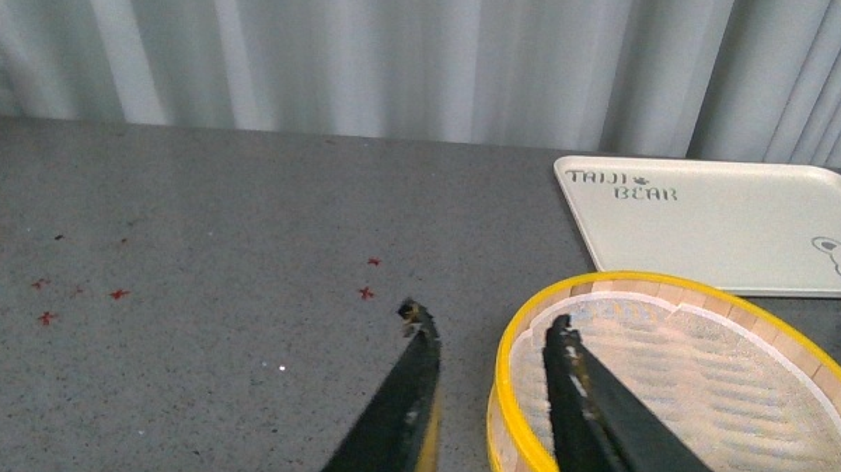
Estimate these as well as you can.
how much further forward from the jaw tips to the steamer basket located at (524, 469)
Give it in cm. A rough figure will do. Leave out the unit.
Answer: 11
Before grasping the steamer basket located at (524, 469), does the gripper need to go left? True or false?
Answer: False.
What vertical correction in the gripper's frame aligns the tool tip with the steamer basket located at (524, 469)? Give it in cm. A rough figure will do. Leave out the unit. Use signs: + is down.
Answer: 19
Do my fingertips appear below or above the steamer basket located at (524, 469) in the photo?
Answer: Above.
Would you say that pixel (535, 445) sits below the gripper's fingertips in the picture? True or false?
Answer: True.
